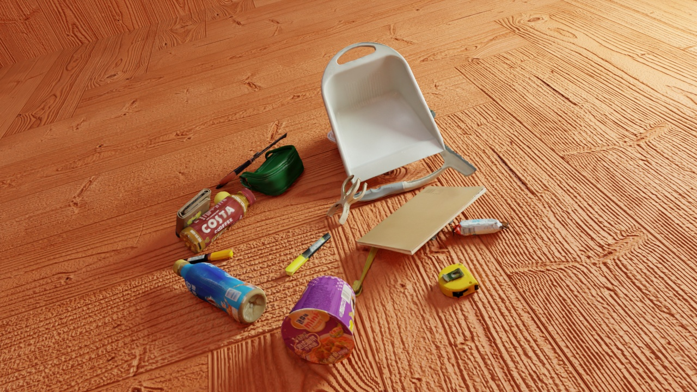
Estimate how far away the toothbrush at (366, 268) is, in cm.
91.4
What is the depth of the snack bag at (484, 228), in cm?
90.4
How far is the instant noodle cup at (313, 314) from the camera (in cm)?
77.3
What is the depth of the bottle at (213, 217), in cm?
106.5
